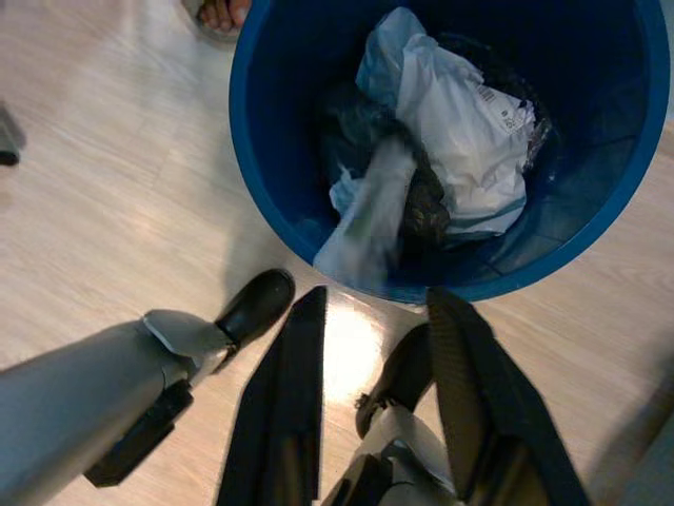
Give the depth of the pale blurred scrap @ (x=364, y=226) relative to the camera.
32.3 centimetres

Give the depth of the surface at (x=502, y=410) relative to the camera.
7.0 centimetres

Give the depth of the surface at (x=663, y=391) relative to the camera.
55.4 centimetres

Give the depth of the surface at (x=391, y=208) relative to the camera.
34.9 centimetres

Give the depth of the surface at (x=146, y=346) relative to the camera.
31.3 centimetres

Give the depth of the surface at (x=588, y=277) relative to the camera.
56.1 centimetres

